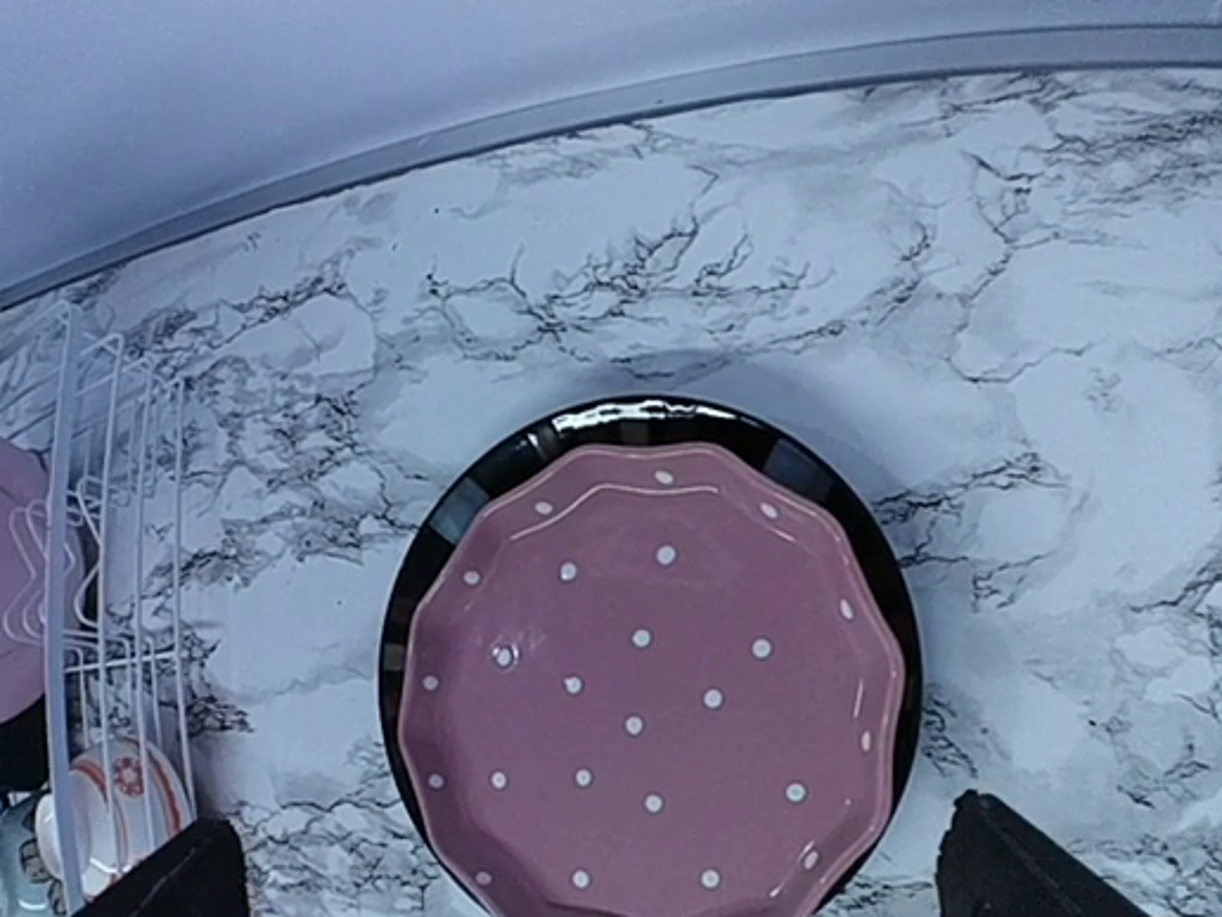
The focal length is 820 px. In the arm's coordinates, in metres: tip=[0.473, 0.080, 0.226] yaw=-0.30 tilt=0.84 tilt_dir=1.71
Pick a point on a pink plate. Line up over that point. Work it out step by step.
Pink plate: pixel (654, 671)
Where the gripper would land: (822, 748)
Offset right in the image ≈ -0.061 m
Offset up in the image ≈ 0.029 m
Image right, in the arm's axes = (cos(yaw), sin(yaw)) = (cos(-0.30), sin(-0.30)) = (0.955, -0.296)
Image up, in the arm's axes = (-sin(yaw), cos(yaw)) = (0.296, 0.955)
Move = offset right × image right + offset up × image up = -0.061 × (0.955, -0.296) + 0.029 × (0.296, 0.955) = (-0.050, 0.046) m
Target = tip + move = (0.473, 0.080) + (-0.050, 0.046) = (0.423, 0.126) m
Distance to move = √((-0.050)² + 0.046²) = 0.068 m
Lined up before moving (within 0.02 m)? 0.068 ≥ 0.02, so no
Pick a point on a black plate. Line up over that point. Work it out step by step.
Black plate: pixel (638, 418)
Where the gripper would land: (822, 748)
Offset right in the image ≈ -0.063 m
Offset up in the image ≈ 0.124 m
Image right, in the arm's axes = (cos(yaw), sin(yaw)) = (cos(-0.30), sin(-0.30)) = (0.955, -0.296)
Image up, in the arm's axes = (-sin(yaw), cos(yaw)) = (0.296, 0.955)
Move = offset right × image right + offset up × image up = -0.063 × (0.955, -0.296) + 0.124 × (0.296, 0.955) = (-0.023, 0.137) m
Target = tip + move = (0.473, 0.080) + (-0.023, 0.137) = (0.450, 0.217) m
Distance to move = √((-0.023)² + 0.137²) = 0.139 m
Lined up before moving (within 0.02 m)? 0.139 ≥ 0.02, so no
